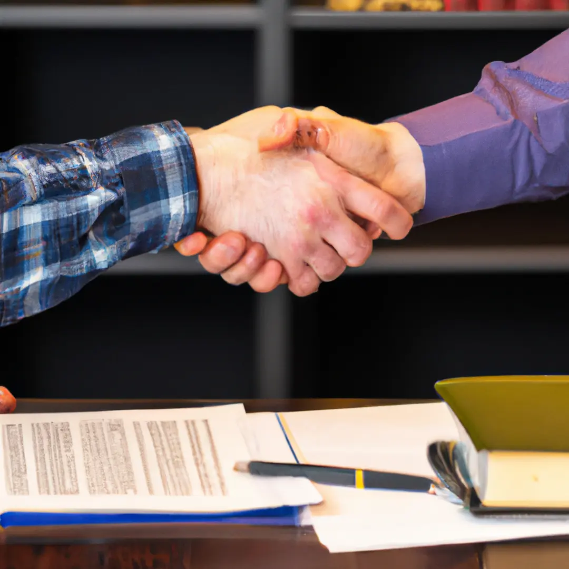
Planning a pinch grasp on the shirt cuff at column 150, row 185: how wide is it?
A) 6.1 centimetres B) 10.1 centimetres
B
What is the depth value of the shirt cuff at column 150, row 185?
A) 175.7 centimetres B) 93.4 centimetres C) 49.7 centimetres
B
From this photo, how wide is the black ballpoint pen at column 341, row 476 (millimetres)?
10 millimetres
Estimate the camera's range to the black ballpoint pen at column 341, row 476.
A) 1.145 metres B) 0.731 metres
B
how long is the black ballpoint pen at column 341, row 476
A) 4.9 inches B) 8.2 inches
A
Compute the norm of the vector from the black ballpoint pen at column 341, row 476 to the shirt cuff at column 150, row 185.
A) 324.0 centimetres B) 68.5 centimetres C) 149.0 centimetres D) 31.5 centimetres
D
